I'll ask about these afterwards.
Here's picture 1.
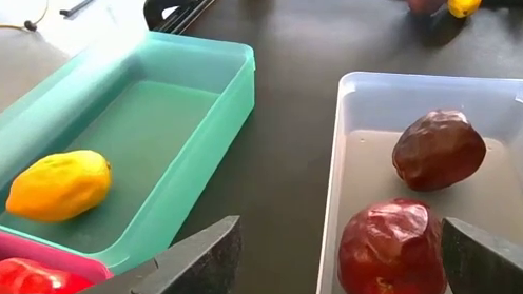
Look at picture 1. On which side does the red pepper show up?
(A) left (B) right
A
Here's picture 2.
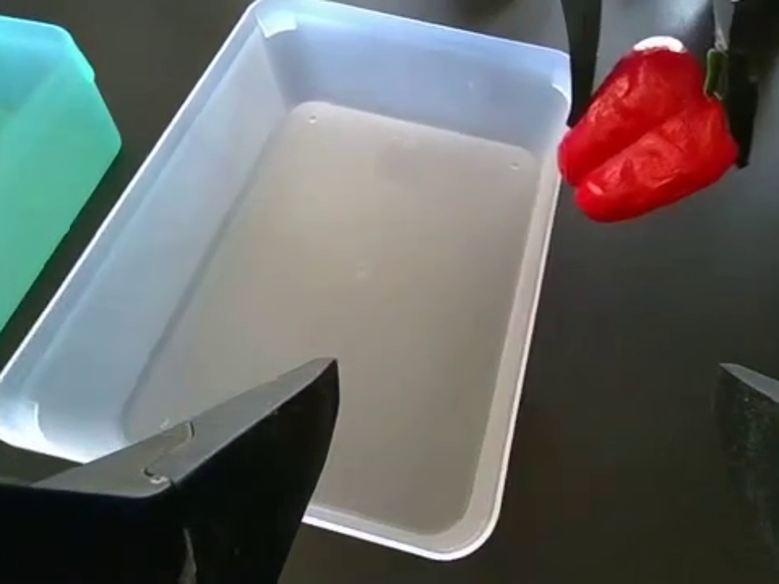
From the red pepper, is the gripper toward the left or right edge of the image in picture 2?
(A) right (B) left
B
